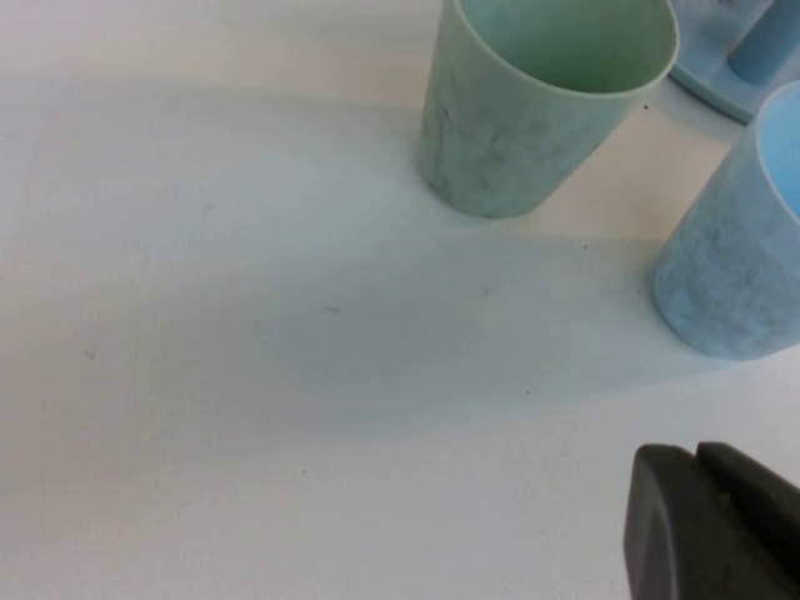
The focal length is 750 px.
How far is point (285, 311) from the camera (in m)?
0.279
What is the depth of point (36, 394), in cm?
24.8
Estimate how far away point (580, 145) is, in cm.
26.2
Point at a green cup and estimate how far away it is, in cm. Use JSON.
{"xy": [538, 101], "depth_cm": 23.8}
